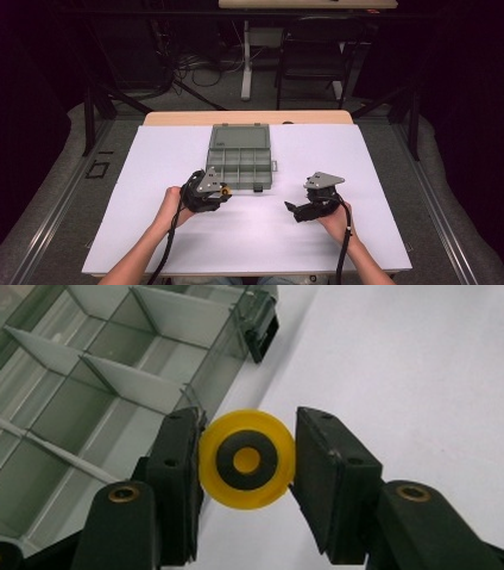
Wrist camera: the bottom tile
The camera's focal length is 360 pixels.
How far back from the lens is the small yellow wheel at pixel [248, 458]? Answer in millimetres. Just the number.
95
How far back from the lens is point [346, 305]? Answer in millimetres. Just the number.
219
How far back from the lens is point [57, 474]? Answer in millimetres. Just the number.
188
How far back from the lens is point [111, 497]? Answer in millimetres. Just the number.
69
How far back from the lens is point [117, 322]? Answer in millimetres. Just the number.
193
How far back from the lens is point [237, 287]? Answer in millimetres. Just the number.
233
